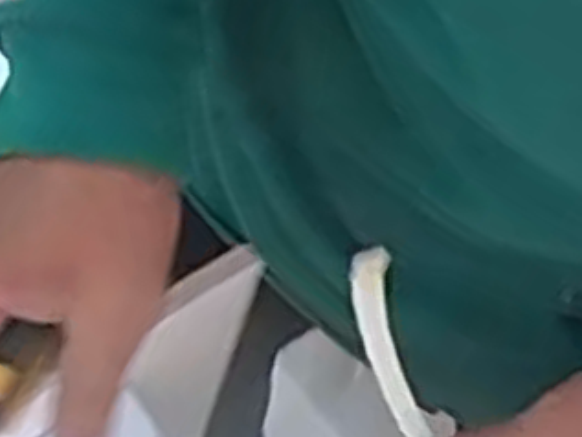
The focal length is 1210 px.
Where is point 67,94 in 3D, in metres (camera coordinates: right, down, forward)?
(-0.072, -0.040, 0.386)

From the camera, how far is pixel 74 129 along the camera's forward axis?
1.274 feet

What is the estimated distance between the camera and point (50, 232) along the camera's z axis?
1.202 ft

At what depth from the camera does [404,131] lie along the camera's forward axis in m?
0.463

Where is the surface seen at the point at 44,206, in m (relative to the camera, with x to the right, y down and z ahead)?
(-0.076, -0.004, 0.367)

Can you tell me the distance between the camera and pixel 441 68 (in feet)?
1.326

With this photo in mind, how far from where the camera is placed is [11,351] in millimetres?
366

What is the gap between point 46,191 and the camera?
0.369 metres

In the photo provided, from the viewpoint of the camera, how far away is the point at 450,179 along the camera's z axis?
1.494 ft

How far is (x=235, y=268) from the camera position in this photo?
1.779 ft

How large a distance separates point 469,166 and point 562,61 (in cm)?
10.6

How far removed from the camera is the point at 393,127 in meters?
0.471

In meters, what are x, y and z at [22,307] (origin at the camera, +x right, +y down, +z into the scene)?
(-0.083, 0.028, 0.366)
